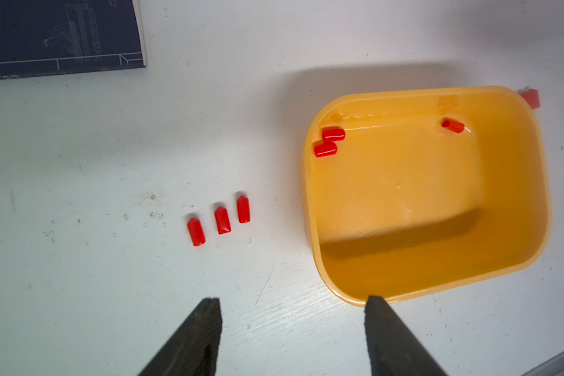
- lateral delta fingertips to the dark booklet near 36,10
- Something like 8.5 inches to the left.
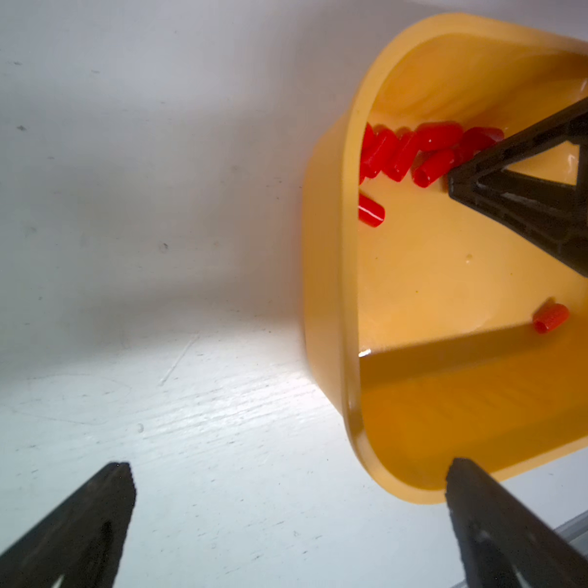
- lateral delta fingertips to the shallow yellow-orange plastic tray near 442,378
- Something like 3.5 inches to the right.
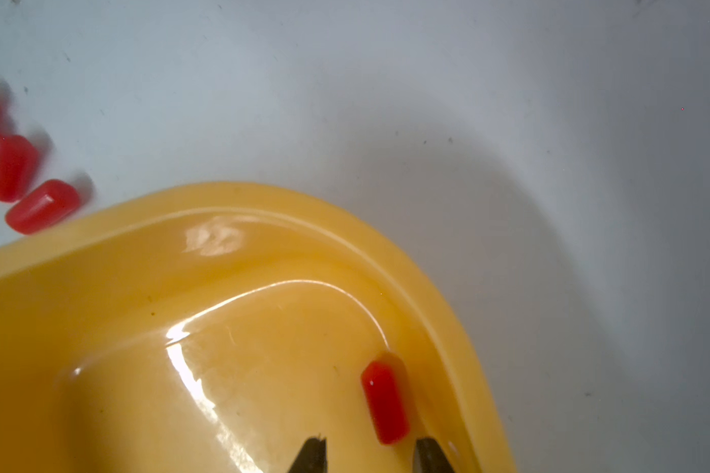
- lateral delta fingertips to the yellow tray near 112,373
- Something like 3.5 inches to the left.
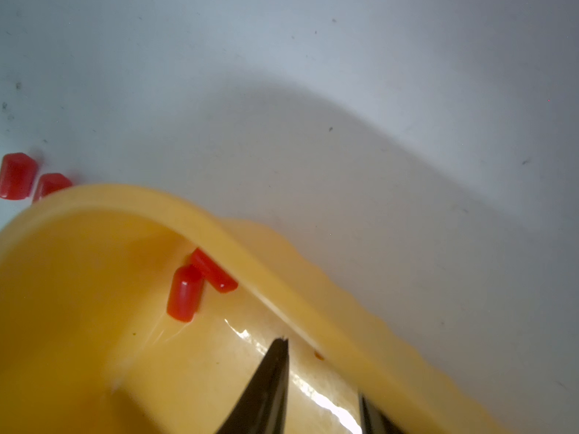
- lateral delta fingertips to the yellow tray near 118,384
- Something like 4.0 inches to the left.
